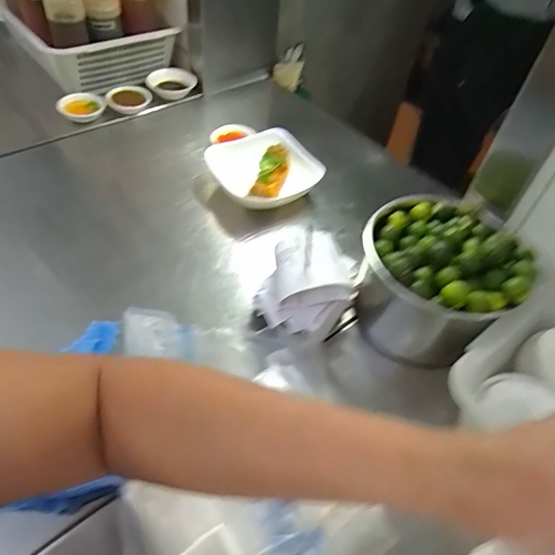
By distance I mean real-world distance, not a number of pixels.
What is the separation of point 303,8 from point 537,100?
0.842 m

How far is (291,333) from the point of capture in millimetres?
478

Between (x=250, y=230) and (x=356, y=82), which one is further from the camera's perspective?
(x=356, y=82)

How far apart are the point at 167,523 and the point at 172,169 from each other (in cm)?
52.8

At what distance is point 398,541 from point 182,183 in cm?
56.6

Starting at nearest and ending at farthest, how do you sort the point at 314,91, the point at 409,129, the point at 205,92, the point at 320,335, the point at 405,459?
the point at 405,459 → the point at 320,335 → the point at 205,92 → the point at 314,91 → the point at 409,129

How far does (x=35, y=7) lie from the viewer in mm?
895

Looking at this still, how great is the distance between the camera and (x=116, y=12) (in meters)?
0.817

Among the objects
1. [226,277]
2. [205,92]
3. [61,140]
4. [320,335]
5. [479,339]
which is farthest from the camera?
[205,92]

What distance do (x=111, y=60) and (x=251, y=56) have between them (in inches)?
10.99

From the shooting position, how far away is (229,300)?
0.557m

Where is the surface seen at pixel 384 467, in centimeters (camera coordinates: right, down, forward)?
(5.2, 9.2, 21.4)

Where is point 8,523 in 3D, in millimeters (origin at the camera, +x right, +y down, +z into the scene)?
(-240, 219, 394)

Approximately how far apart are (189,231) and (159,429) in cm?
41.8

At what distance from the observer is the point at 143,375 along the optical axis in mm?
246

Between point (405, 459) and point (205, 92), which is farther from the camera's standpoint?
point (205, 92)

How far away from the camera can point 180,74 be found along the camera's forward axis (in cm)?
91.1

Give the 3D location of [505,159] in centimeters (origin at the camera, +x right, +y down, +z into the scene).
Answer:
(25.1, -13.0, 48.7)

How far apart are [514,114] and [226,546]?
489mm

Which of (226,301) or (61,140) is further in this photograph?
(61,140)

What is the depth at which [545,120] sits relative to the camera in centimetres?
44.0

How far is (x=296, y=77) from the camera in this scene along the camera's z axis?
3.806 feet

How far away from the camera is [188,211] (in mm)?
662
